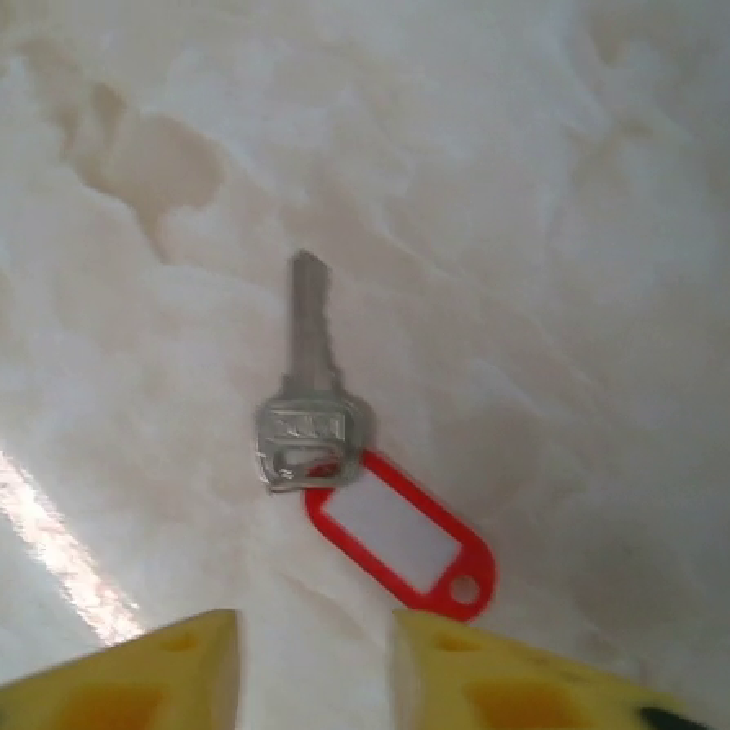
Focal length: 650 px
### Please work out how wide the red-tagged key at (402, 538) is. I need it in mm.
Around 22 millimeters.

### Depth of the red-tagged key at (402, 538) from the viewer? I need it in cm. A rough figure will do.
Around 15 centimeters.

